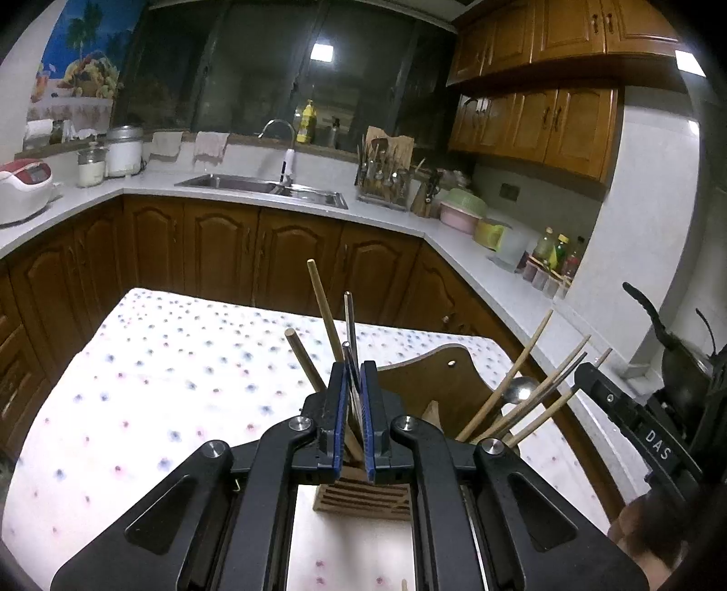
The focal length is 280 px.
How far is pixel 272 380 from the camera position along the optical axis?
350 mm

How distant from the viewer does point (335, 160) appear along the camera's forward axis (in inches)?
57.48

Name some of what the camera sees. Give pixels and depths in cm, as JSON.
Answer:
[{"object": "dotted tablecloth", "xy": [159, 387], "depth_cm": 27.8}, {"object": "wooden holder", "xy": [364, 498], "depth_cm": 18.9}]

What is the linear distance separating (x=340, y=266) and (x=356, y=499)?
107.1cm

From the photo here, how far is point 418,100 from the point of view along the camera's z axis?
4.786 ft

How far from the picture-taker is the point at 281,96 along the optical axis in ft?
4.51

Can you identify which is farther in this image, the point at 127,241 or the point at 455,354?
the point at 127,241

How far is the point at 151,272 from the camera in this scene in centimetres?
111.0

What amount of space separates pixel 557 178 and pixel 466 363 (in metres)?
1.18

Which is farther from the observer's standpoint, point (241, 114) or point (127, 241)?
point (241, 114)

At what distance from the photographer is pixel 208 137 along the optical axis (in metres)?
1.27

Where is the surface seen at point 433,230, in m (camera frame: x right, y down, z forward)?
(0.395, -0.325, 1.270)

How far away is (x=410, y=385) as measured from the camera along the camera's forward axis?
20.4 cm

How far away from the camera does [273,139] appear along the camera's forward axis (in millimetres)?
1355

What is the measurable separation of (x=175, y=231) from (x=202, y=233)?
14.1 centimetres

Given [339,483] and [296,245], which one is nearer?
[339,483]

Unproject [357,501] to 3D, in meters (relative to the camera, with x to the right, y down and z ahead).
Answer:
(0.006, 0.172, 0.194)

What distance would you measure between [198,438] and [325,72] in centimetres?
190.8
